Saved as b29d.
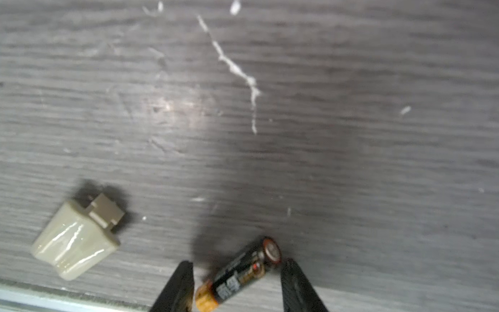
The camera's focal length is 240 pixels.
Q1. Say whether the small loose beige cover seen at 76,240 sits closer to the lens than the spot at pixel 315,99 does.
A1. No.

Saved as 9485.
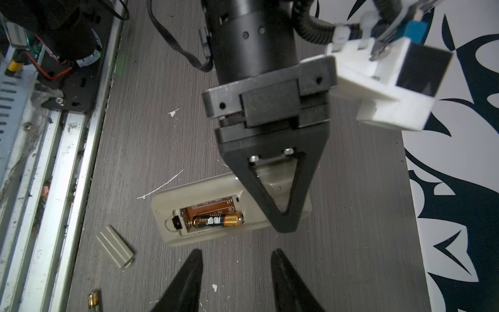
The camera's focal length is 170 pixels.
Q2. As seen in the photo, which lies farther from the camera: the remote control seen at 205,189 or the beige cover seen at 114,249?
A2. I'd go with the beige cover.

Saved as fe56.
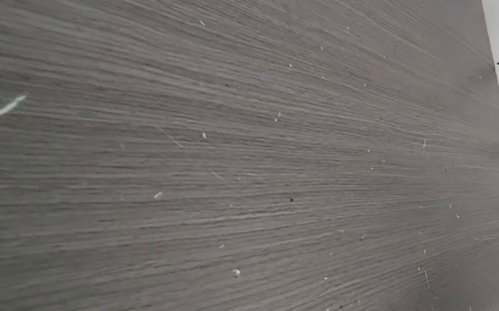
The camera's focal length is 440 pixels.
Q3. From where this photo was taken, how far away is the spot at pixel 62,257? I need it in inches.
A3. Looks like 8.0 inches.

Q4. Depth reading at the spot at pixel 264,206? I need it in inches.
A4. Close to 10.7 inches.

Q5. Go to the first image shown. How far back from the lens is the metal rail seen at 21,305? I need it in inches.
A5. 5.6 inches, roughly.

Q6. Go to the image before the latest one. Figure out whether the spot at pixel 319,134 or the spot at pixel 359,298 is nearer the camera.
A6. The nearer one is the spot at pixel 319,134.

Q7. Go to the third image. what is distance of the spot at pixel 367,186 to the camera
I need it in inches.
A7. I'd estimate 13.6 inches.

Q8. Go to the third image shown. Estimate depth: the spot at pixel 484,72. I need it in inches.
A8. Close to 24.9 inches.

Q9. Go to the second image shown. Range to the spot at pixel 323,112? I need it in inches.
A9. Estimated at 3.7 inches.

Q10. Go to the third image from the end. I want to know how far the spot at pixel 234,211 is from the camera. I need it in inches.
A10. Depth: 3.4 inches.

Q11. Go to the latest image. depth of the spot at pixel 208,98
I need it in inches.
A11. About 10.7 inches from the camera.

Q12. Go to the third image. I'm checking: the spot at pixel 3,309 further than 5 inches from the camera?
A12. Yes.

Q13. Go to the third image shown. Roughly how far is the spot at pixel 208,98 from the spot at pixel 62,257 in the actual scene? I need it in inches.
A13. 4.2 inches

